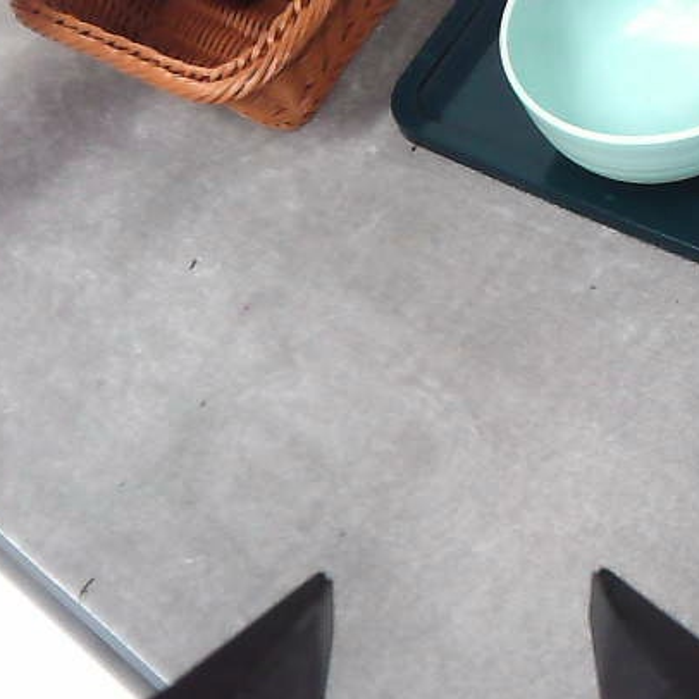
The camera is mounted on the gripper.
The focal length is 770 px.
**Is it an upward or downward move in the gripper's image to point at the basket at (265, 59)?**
Up.

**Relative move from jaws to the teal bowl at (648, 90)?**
8.3 cm right, 8.0 cm up and 26.6 cm forward.

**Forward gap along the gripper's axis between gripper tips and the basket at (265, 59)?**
26.2 cm.

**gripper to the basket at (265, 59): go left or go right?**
Left.

